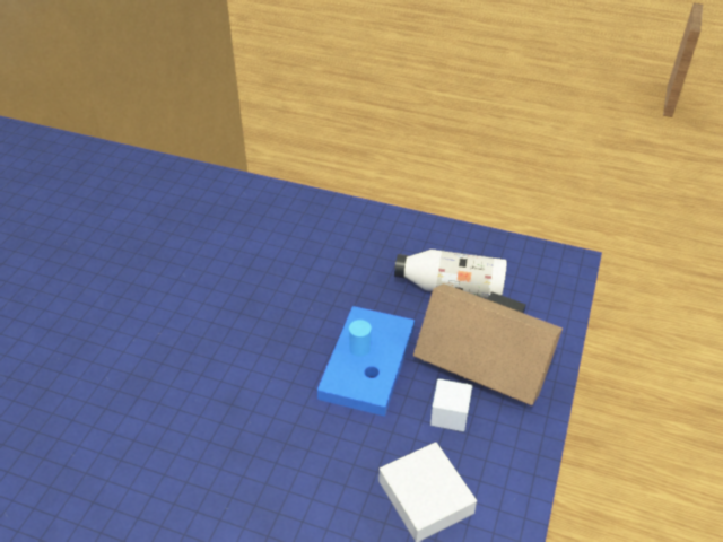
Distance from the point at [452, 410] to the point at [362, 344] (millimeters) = 130
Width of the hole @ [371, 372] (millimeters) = 17
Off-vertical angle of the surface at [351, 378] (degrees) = 90
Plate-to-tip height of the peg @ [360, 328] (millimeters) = 35
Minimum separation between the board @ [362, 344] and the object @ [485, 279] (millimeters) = 56
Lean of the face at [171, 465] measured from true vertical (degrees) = 90
